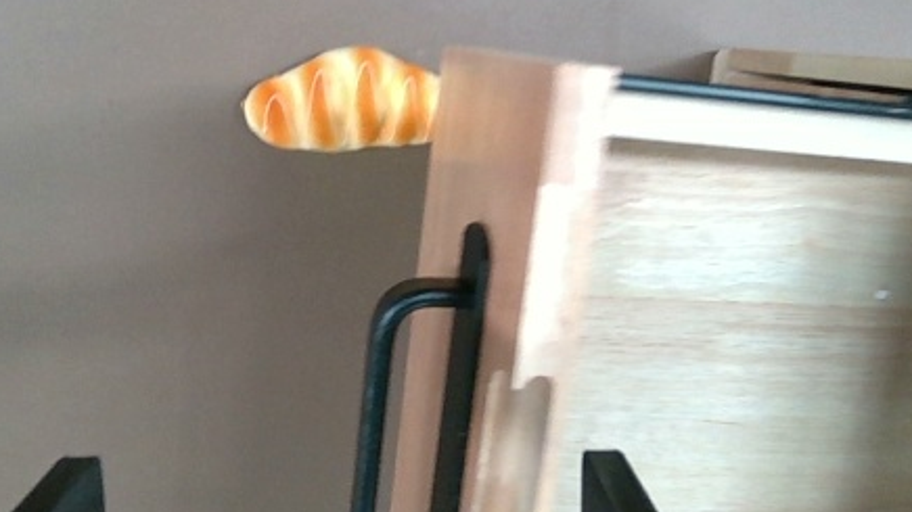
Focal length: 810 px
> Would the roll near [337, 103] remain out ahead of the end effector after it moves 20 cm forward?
yes
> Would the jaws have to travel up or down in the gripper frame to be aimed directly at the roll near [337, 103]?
up
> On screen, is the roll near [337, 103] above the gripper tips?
yes
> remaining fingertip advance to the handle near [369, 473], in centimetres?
10.0
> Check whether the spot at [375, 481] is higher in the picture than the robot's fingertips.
no
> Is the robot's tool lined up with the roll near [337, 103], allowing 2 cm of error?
no
